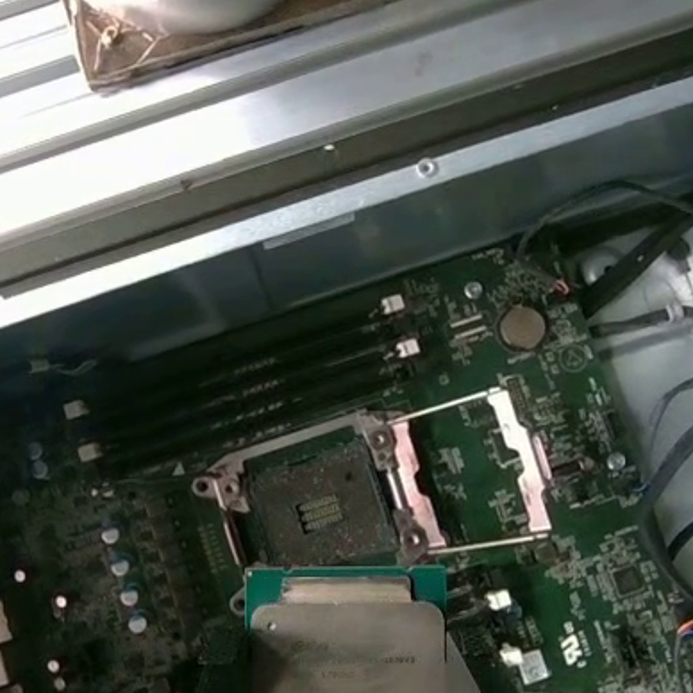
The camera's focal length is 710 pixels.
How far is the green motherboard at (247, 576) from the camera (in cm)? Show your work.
Actual size ≈ 28.6 cm
Endpoints: (15, 638), (638, 472)
Size in the image = sqrt((638 - 15)^2 + (638 - 472)^2) = 645 px
Depth = focal length * actual size / size in the image = 710 * 28.6 / 645 = 31.5 cm
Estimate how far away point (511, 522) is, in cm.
31.9
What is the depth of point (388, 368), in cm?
32.2
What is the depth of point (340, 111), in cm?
35.1
